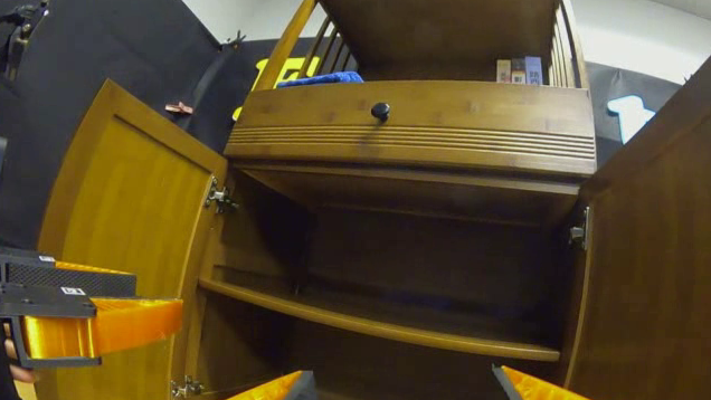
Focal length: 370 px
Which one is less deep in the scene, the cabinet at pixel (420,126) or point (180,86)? the cabinet at pixel (420,126)
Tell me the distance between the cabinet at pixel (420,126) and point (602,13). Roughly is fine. 190 cm
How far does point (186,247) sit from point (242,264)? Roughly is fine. 15 cm
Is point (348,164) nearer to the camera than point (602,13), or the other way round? point (348,164)
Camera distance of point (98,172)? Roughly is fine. 35 cm
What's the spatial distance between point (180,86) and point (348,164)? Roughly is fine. 100 cm
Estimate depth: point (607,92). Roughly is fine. 92 cm
